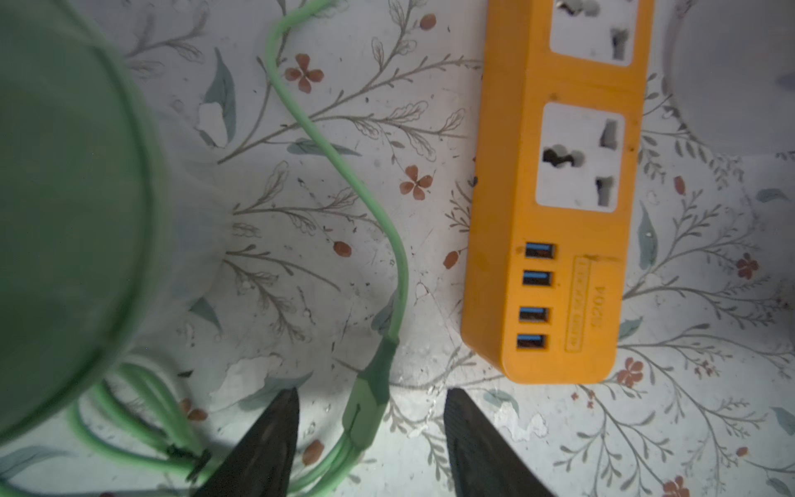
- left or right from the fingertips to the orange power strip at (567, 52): right
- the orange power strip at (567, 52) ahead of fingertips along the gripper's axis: 2 inches
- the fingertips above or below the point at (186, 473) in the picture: above
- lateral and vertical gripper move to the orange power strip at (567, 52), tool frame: 3 inches to the right and 4 inches up
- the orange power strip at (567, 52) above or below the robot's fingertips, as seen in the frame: above
